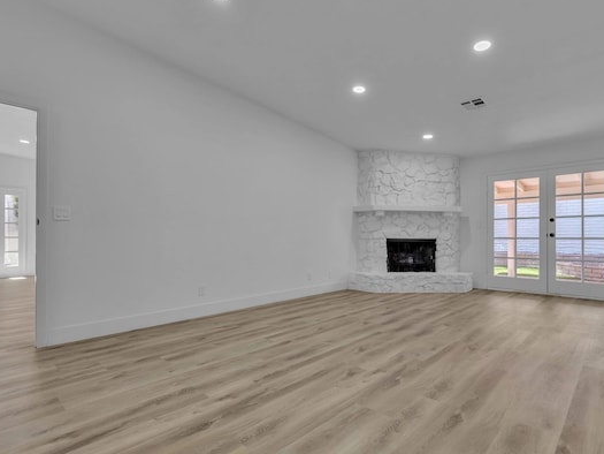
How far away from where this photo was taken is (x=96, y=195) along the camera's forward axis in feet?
10.7

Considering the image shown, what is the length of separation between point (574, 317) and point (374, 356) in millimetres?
3053

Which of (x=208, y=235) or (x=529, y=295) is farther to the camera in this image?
(x=529, y=295)

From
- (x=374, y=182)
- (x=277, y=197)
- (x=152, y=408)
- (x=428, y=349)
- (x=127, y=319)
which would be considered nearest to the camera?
(x=152, y=408)

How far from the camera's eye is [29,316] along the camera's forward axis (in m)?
4.08

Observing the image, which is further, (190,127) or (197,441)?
(190,127)

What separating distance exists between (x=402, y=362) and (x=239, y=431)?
4.41 ft

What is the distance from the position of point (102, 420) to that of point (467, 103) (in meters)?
4.65

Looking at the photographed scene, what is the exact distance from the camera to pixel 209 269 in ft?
13.5

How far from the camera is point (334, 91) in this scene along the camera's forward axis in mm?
4138

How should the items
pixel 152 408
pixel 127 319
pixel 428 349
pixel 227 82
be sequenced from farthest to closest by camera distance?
1. pixel 227 82
2. pixel 127 319
3. pixel 428 349
4. pixel 152 408

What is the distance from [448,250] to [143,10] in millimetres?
5959

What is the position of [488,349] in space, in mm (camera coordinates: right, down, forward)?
(1553, 1018, 2790)

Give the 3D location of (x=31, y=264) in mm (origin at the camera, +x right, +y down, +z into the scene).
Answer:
(-6256, 870, 8454)

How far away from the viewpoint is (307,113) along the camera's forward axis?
489 centimetres

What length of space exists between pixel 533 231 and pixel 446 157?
81.2 inches

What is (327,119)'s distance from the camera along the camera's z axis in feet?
16.7

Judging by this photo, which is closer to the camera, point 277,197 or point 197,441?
point 197,441

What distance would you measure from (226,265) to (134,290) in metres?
1.09

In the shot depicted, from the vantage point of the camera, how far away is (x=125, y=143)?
136 inches

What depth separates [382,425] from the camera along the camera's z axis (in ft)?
5.43

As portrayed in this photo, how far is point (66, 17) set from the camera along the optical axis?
3077 millimetres

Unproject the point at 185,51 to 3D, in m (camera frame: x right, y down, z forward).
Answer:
(-1.12, -1.70, 3.45)
